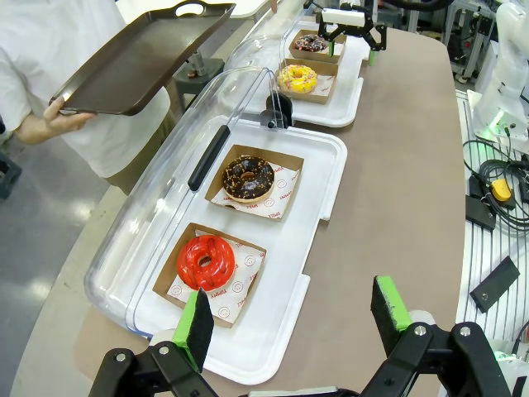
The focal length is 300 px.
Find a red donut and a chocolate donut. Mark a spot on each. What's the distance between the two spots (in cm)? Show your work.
Red donut: pixel (210, 276), depth ≈ 43.0 cm
Chocolate donut: pixel (249, 175), depth ≈ 52.7 cm
Gap across the image ≈ 16.6 cm
Depth gap = 52.7 − 43.0 = 9.7 cm
Distance = √(gap across the image² + depth gap²) = √(16.6² + 9.7²) = 19.2 cm
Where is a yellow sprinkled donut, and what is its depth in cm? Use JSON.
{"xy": [296, 78], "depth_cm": 66.5}
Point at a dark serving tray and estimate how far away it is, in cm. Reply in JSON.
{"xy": [116, 83], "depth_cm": 48.0}
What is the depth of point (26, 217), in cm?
169.1
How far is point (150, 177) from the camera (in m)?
0.351
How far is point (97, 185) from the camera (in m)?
1.733
